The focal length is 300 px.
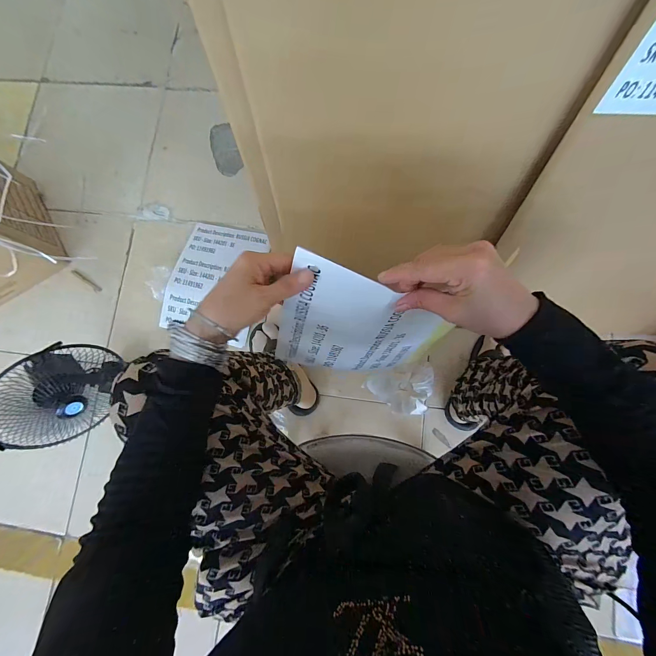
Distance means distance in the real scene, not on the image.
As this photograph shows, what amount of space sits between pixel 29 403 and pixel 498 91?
0.929 metres

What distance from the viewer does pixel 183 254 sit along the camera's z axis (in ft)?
2.514

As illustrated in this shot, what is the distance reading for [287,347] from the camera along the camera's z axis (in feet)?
1.373

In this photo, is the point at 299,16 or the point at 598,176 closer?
the point at 299,16

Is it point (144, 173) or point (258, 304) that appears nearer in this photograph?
point (258, 304)

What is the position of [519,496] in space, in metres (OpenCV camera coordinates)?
(0.210, 0.185, 0.334)

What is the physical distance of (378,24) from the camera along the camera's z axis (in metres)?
0.533

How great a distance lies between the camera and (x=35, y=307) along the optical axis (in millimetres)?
812

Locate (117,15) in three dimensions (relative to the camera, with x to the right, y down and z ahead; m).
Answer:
(-0.628, -0.930, 0.907)

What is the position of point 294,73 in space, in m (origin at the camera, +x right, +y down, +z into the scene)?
(-0.063, -0.469, 0.562)

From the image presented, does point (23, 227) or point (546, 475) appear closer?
point (546, 475)

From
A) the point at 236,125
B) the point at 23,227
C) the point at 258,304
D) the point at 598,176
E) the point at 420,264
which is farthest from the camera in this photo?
the point at 598,176

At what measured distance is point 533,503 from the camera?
12.81 inches

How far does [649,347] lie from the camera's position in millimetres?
299

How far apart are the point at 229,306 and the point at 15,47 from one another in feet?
5.690

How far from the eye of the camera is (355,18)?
530mm

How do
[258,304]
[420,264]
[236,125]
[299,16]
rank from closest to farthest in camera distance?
[420,264]
[258,304]
[236,125]
[299,16]

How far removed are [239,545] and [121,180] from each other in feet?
3.123

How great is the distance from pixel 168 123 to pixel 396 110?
2.166ft

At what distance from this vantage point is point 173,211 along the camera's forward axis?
830 millimetres

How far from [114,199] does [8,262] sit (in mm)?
286

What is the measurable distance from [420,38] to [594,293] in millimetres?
819

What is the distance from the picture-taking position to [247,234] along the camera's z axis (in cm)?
79.5
